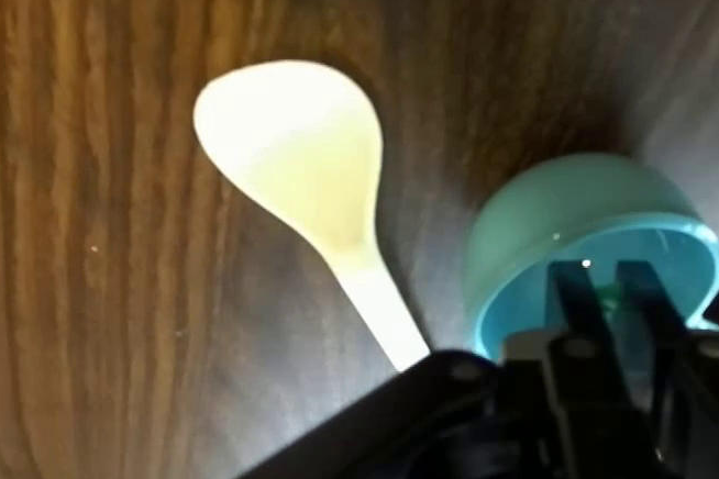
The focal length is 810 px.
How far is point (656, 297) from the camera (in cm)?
15.0
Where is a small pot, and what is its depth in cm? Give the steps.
Position in the image: (561, 198)
Edge pixels: (464, 269), (707, 226)
Size in the image = sqrt((707 - 464)**2 + (269 - 226)**2) = 247 px
Physical size ~ 5.3 cm
Depth = focal length * physical size / size in the image = 810 * 5.3 / 247 = 17.4 cm
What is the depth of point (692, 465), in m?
0.122
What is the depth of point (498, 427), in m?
0.119
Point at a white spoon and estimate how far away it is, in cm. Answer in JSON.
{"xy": [303, 148], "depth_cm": 17.7}
